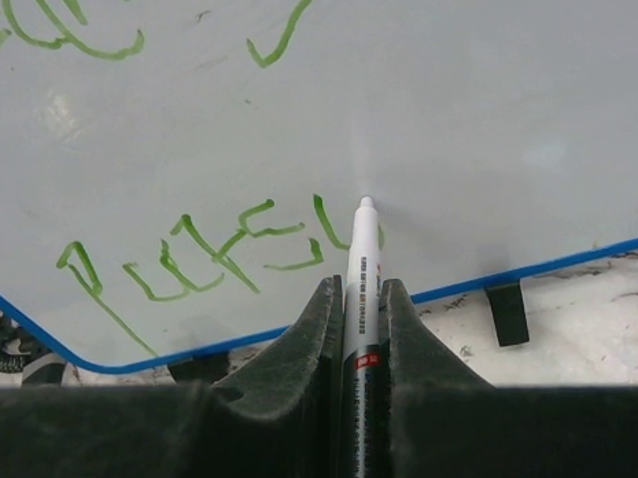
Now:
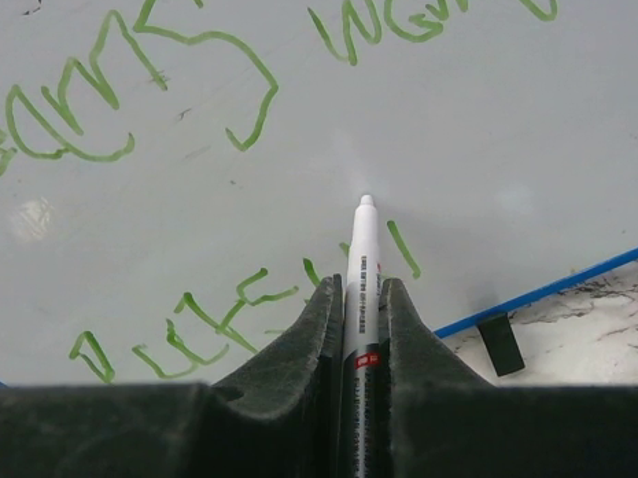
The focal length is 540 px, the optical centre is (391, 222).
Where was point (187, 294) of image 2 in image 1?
[185, 216]
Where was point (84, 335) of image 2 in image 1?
[73, 245]
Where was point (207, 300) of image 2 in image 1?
[207, 225]
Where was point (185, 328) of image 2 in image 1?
[181, 252]
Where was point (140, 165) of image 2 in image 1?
[149, 62]
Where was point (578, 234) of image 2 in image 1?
[609, 188]
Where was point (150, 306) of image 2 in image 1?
[148, 222]
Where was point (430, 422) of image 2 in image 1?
on the gripper
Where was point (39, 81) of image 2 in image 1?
out of view
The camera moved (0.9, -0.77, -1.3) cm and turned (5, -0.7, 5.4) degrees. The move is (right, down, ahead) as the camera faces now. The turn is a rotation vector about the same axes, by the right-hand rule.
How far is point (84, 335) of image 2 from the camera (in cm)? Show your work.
In image 1: (73, 245)
Lens distortion: small
With the camera's turn undone = (73, 245) rotated by (-5, 0.7, -5.4) degrees = (85, 322)
Disparity in y = 322 − 335 = -13 px
Pixels from centre = 322 − 222 = 100 px
Depth = (focal length × move down − pixels from centre × move ahead) ÷ disparity = (540 × (-0.77) − 100 × (-1.3)) ÷ (-13) = (-415.8 − (-130)) ÷ (-13) = -285.8 ÷ (-13) = 22.0 cm
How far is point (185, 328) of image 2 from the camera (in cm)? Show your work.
In image 1: (181, 252)
Lens distortion: small
With the camera's turn undone = (181, 252) rotated by (-5, 0.7, -5.4) degrees = (192, 319)
Disparity in y = 319 − 328 = -9 px, too small to triangulate
Estimated depth ≈ 21.7 cm
